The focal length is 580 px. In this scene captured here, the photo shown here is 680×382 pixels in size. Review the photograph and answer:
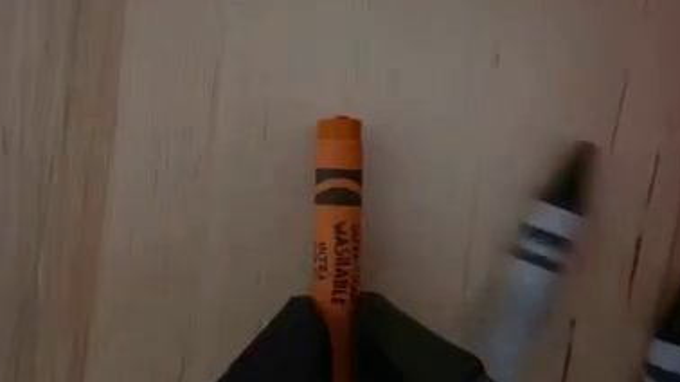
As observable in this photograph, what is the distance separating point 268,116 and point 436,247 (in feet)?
0.12

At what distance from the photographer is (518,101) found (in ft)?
0.34

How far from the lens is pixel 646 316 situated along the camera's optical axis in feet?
0.35

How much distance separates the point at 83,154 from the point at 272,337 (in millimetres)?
46

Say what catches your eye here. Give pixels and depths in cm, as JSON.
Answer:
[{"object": "orange crayon", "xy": [337, 258], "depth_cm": 9.8}]

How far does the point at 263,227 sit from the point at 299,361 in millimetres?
30

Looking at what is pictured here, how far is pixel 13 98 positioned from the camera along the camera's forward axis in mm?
96

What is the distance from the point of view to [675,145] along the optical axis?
107 millimetres

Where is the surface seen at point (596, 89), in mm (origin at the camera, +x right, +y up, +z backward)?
(44, 17, -105)

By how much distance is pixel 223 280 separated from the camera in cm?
9.9

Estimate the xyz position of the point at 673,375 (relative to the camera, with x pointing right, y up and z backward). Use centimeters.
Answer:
(5.9, -3.3, -10.6)

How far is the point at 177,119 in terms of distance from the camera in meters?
0.10

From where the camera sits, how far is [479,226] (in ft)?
0.34

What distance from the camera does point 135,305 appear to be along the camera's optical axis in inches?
3.89

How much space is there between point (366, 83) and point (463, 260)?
3.5cm
